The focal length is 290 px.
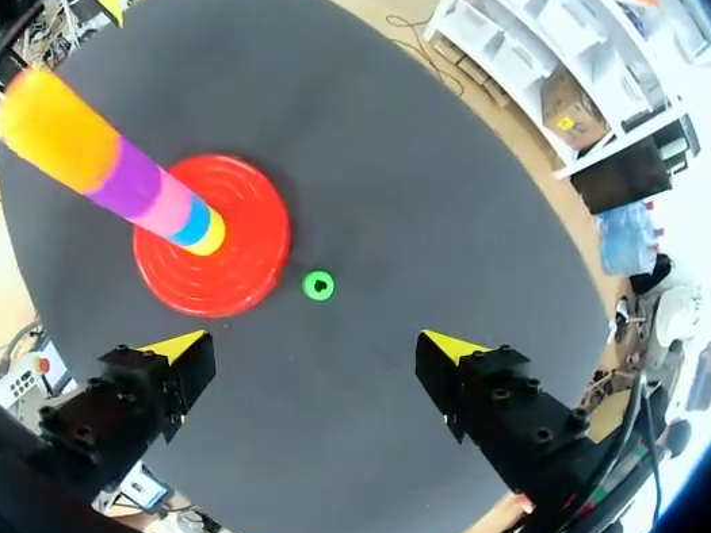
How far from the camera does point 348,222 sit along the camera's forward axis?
11.86 inches

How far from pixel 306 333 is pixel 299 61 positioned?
1.115ft

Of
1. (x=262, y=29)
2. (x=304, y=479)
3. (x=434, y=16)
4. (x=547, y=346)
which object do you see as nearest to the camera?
(x=304, y=479)

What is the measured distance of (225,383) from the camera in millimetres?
265

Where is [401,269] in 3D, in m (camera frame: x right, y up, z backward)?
(0.050, -0.004, -0.309)

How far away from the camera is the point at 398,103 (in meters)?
0.324

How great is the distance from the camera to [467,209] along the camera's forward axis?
0.332 meters

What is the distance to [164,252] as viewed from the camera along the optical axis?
238mm

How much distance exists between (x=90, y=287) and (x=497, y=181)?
21.46 inches

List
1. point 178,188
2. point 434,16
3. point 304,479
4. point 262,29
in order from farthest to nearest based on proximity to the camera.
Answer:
point 434,16 > point 262,29 > point 304,479 > point 178,188

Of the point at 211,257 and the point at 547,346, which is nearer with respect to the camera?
the point at 211,257

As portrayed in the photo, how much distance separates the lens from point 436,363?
9.5 cm

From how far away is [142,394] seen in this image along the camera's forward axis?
0.054 metres

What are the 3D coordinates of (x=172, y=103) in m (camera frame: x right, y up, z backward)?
(-0.230, 0.205, -0.266)

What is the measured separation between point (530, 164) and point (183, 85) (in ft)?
4.923

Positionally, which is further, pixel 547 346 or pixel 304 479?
pixel 547 346

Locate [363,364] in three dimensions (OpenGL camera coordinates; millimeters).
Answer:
(10, -105, -295)

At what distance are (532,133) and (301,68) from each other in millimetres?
1479

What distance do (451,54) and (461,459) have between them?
161.8 cm

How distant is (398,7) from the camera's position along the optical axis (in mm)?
1155

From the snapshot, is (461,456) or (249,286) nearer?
(249,286)

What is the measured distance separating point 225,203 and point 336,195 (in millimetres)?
117

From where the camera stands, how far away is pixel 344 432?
28.6 cm
